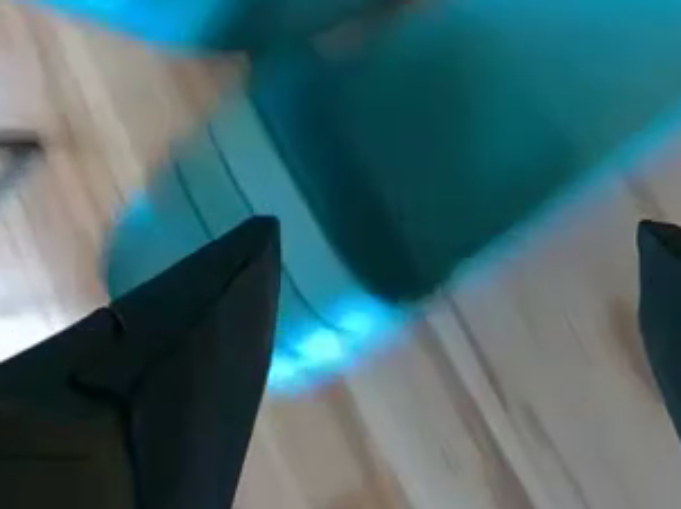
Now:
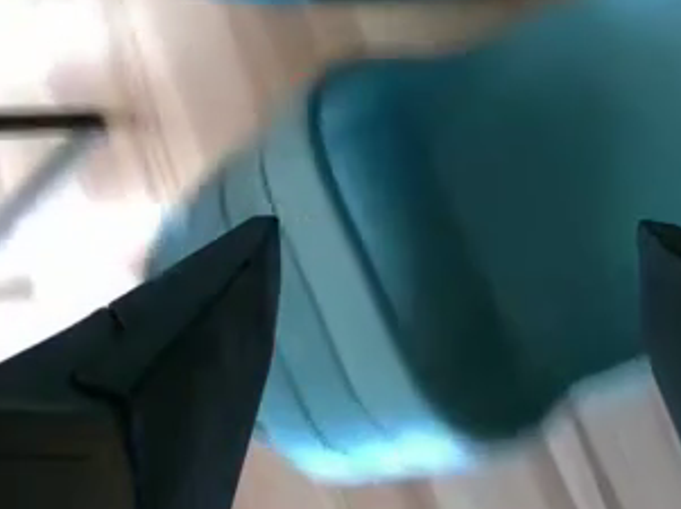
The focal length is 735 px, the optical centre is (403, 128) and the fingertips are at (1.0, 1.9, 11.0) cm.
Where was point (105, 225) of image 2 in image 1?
[51, 246]
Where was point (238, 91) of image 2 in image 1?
[177, 116]
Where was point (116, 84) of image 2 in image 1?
[54, 110]
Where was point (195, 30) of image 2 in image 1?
[129, 61]
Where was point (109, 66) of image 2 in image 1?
[46, 94]
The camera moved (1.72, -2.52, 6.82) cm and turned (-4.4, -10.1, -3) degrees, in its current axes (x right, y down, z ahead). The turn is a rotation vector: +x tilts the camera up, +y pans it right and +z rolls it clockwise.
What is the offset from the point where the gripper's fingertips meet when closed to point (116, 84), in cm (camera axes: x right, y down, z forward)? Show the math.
Match in image 1: (54, 110)
Lens distortion: small
Corrected for the turn = (54, 110) rotated by (4.4, 10.1, 3) degrees = (203, 42)
Parallax in x = 203 - 116 = 87 px
Pixels from centre = 203 - 403 = -200 px
Depth = (focal length * move right - pixels from centre * move ahead) / parallax = (735 * 1.72 - (-200) * 6.82) / 87 = (1264.2 - (-1364)) / 87 = 2628.2 / 87 = 30.2 cm
Right of the camera = (x - centre x) * depth / focal length = (116 - 403) * 30.2 / 735 = -11.8 cm
Down from the camera = (y - centre y) * depth / focal length = (84 - 128) * 30.2 / 735 = -1.8 cm
From the fingertips = (right, down, depth) - fingertips = (-11.8, -1.8, 30.2) - (1.0, 1.9, 11.0) = (-12.8, -3.7, 19.2) cm
If I closed now, would that point be between the fingertips? no
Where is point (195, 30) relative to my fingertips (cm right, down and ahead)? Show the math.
Match in image 1: (129, 61)
Lens distortion: small
Corrected for the turn = (129, 61) rotated by (4.4, 10.1, 3) degrees = (272, -2)
Parallax in x = 272 - 195 = 77 px
Pixels from centre = 272 - 403 = -131 px
Depth = (focal length * move right - pixels from centre * move ahead) / parallax = (735 * 1.72 - (-131) * 6.82) / 77 = (1264.2 - (-893.42)) / 77 = 2157.62 / 77 = 28.0 cm
Right of the camera = (x - centre x) * depth / focal length = (195 - 403) * 28.0 / 735 = -7.9 cm
Down from the camera = (y - centre y) * depth / focal length = (30 - 128) * 28.0 / 735 = -3.7 cm
From the fingertips = (right, down, depth) - fingertips = (-7.9, -3.7, 28.0) - (1.0, 1.9, 11.0) = (-8.9, -5.6, 17.0) cm
If I closed now, would that point be between the fingertips? no
